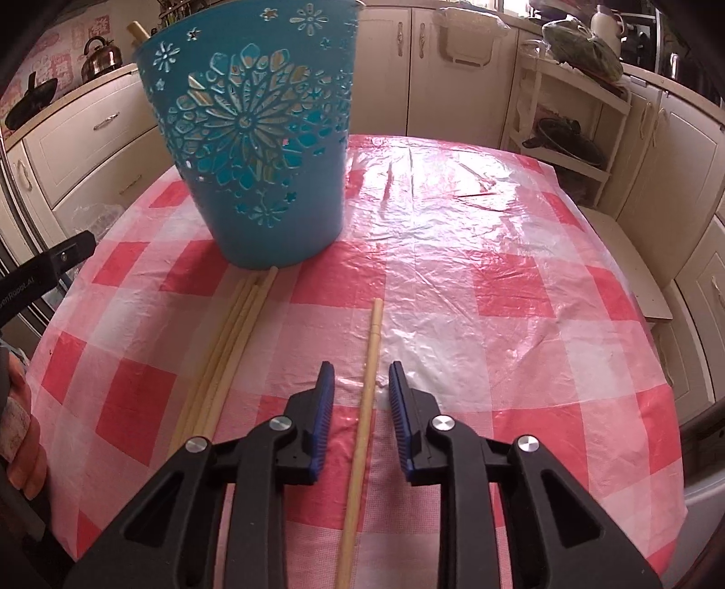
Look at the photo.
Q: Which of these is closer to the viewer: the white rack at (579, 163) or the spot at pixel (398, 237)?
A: It looks like the spot at pixel (398, 237) is nearer.
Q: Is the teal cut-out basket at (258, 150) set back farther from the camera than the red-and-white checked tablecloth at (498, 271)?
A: No
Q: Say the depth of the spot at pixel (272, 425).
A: 7.6 centimetres.
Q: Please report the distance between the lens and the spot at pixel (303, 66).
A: Its depth is about 8.5 centimetres.
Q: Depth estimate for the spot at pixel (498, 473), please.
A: Roughly 6.3 centimetres.
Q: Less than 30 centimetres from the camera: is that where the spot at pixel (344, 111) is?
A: Yes
